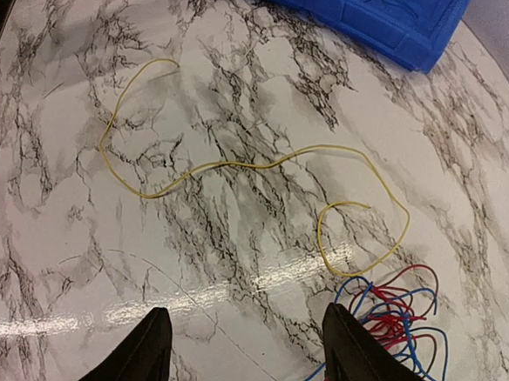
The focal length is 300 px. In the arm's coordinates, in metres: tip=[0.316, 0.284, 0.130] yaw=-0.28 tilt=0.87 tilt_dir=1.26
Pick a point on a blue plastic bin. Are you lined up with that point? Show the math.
Blue plastic bin: pixel (404, 10)
Spot straight below the gripper: (240, 309)
Error right in the picture ~ 0.228 m
Error up in the picture ~ 0.351 m
Picture right, in the arm's axes = (cos(yaw), sin(yaw)) = (cos(-0.28), sin(-0.28)) = (0.961, -0.276)
Picture up, in the arm's axes = (-sin(yaw), cos(yaw)) = (0.276, 0.961)
Move = error right * picture right + error up * picture up = 0.228 * (0.961, -0.276) + 0.351 * (0.276, 0.961) = (0.316, 0.274) m
Target = tip + move = (0.316, 0.284) + (0.316, 0.274) = (0.632, 0.558) m
Length of the move = sqrt(0.316**2 + 0.274**2) = 0.418 m
Lined up (within 0.02 m)? 0.418 >= 0.02, so no
